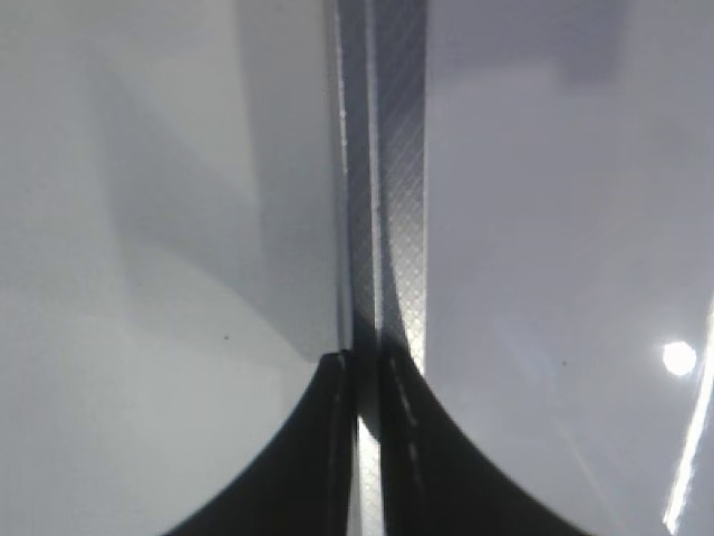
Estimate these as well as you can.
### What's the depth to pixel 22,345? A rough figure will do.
146 mm

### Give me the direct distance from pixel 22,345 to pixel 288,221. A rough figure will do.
78 mm

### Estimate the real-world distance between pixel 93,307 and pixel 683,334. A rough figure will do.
157 mm

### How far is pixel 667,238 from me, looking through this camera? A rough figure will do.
141 mm

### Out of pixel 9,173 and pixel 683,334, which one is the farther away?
Pixel 683,334

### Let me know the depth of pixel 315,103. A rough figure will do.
129 mm

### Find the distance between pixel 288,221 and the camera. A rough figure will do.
140 mm

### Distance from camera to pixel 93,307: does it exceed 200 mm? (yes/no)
No

